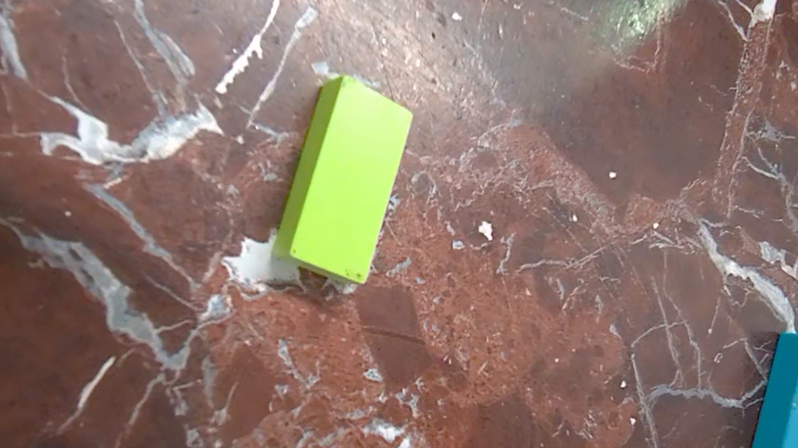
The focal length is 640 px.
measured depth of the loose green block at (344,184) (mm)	178
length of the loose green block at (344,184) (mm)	50
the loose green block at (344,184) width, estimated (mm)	26
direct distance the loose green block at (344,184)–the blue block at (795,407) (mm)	239
